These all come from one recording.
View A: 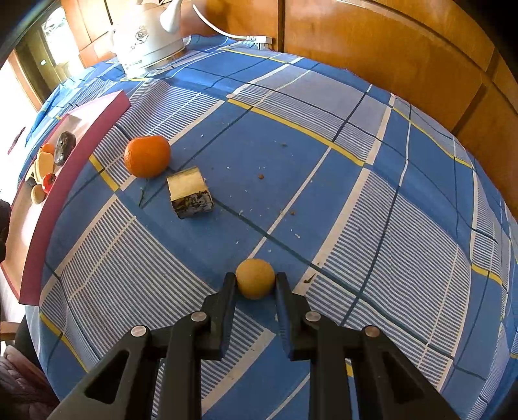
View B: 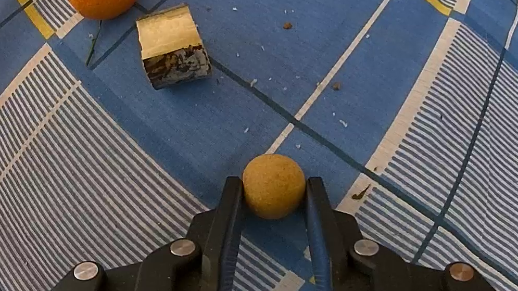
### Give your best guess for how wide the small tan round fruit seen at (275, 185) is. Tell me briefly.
Around 0.9 inches across.

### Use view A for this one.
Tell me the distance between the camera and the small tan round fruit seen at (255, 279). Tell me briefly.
Somewhere near 4.3 inches.

